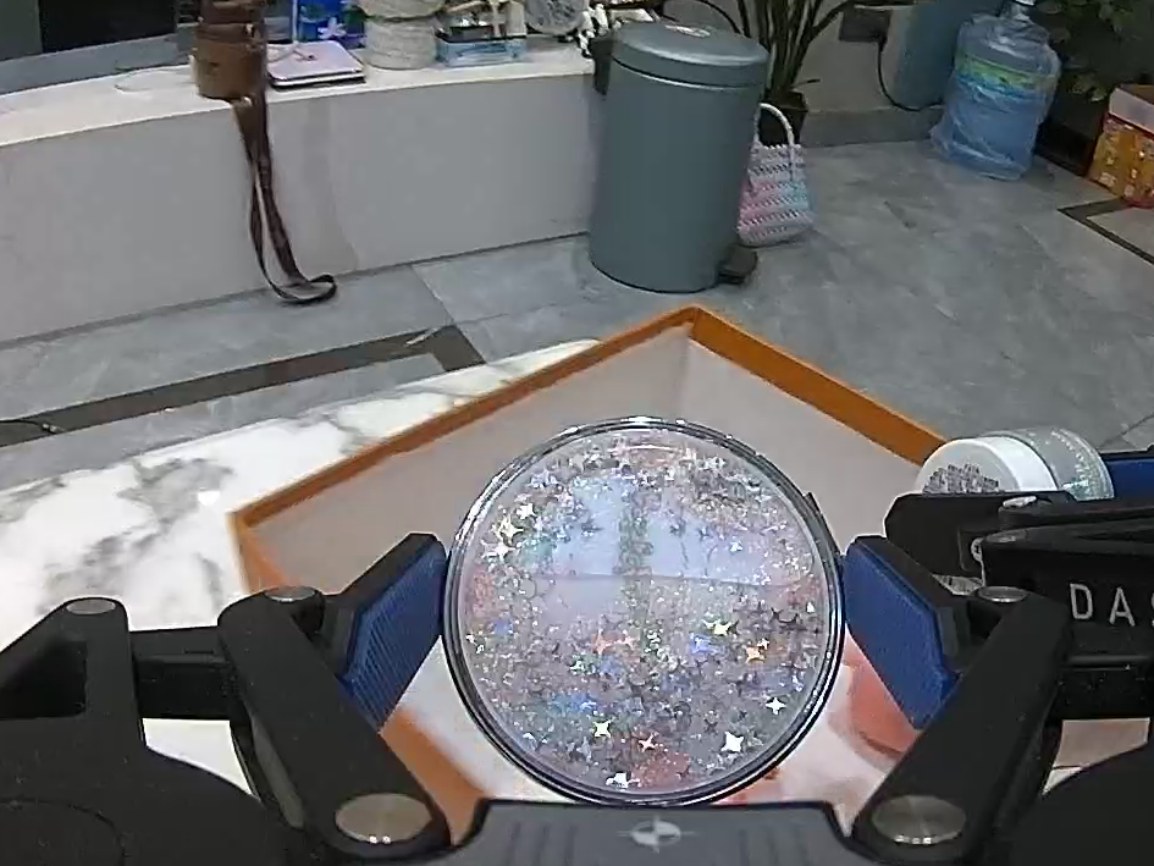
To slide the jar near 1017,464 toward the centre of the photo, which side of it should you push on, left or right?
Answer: Right
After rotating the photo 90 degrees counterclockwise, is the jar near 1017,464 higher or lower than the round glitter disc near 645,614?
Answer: Higher
